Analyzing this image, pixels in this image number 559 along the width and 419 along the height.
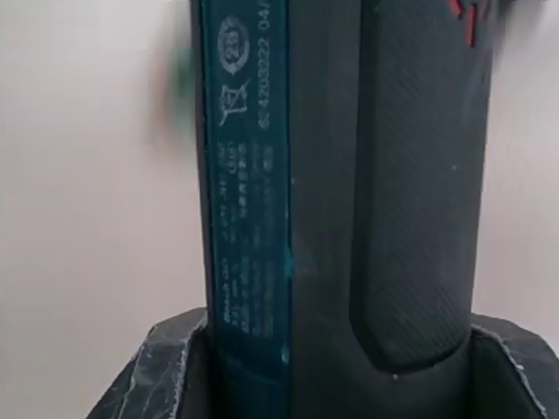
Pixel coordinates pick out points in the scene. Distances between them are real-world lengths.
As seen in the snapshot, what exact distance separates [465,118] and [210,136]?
0.093ft

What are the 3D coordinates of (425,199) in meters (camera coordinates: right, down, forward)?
(0.016, -0.001, 0.064)

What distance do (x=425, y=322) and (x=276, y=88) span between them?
0.031 metres

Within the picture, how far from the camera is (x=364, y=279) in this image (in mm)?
64

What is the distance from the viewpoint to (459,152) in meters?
0.065

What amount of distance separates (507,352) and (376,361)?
1.8 centimetres

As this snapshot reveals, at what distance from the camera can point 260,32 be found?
0.062m

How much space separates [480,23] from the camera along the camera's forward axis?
2.54 inches

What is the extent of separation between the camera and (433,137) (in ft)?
0.208

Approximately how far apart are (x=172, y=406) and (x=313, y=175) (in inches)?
1.15

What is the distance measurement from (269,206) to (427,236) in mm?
18

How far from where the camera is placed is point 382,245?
0.208ft

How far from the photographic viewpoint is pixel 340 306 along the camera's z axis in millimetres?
64

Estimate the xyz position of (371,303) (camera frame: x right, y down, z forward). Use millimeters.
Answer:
(10, 10, 64)

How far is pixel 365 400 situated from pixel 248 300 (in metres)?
0.018

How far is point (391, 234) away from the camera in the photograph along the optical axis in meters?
0.064

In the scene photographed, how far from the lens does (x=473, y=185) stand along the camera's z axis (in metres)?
0.068

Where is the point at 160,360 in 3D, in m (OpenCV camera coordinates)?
(-0.014, 0.018, 0.071)
